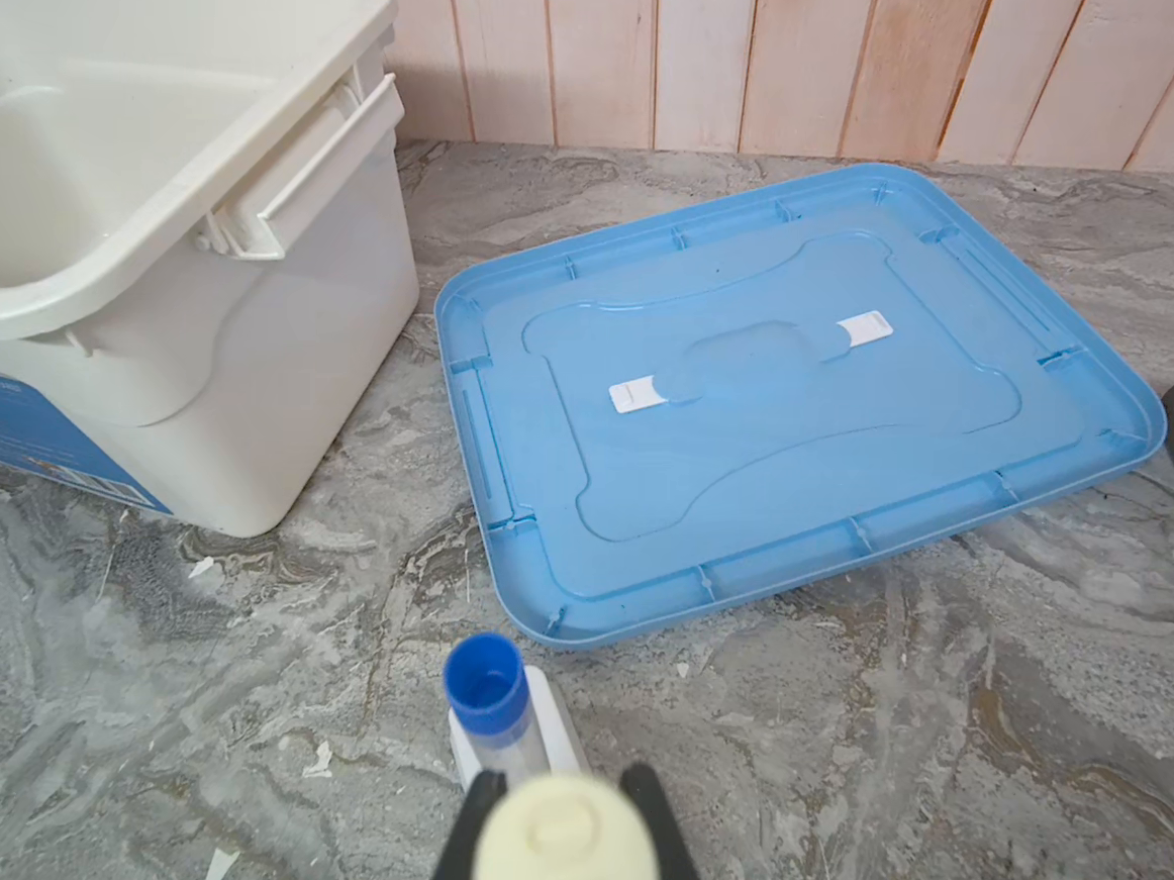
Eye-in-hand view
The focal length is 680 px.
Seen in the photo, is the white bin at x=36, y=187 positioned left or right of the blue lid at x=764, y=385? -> Left
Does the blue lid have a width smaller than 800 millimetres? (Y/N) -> Y
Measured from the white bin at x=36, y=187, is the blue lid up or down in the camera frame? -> Down
